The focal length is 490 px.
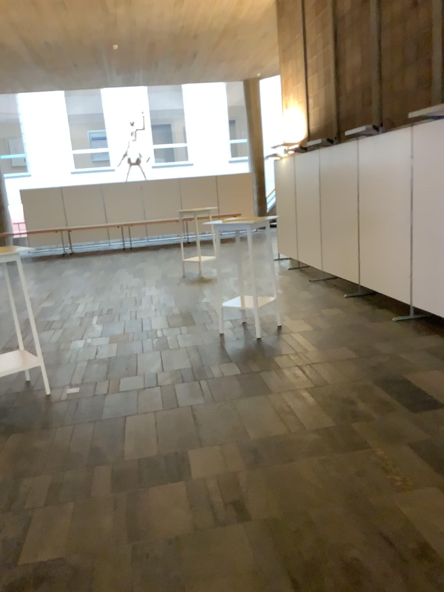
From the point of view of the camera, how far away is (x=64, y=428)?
3.32 m

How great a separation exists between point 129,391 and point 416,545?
2.41 metres

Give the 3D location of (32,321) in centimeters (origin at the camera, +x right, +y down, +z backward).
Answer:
(-161, 23, -414)

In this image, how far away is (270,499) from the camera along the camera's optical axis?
2.38 m

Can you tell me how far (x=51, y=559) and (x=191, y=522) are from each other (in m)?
0.63

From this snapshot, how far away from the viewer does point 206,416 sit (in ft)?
10.9

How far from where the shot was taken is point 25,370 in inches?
155

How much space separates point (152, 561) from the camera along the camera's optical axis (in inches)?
80.4

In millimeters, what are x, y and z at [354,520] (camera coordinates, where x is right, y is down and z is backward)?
(586, 1012, -2189)

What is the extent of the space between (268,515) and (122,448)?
1087mm

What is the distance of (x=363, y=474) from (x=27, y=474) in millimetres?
1856

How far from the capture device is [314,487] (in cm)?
244

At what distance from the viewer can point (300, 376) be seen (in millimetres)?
3834

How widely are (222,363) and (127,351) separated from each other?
1038mm

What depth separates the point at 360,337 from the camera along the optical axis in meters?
4.58

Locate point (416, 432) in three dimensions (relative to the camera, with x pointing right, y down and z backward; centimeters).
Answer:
(114, 81, -287)

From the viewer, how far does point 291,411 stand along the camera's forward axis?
327 centimetres

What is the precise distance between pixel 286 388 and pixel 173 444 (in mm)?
1048
